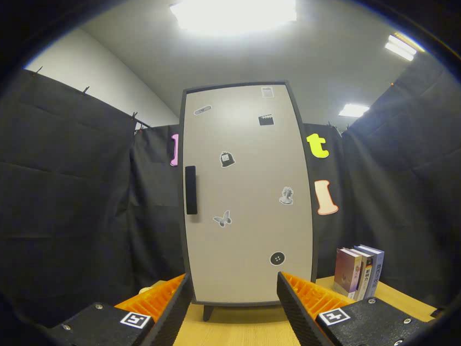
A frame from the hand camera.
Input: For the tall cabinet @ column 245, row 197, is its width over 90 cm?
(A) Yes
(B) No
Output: (B) No
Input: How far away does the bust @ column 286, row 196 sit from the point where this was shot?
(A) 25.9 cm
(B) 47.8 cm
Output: (B) 47.8 cm
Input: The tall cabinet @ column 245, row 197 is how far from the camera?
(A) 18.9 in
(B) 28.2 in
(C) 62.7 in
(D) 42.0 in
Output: (A) 18.9 in
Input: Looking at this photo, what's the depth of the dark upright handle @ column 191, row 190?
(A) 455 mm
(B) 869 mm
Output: (A) 455 mm
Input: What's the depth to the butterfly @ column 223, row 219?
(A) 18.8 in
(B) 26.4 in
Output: (A) 18.8 in
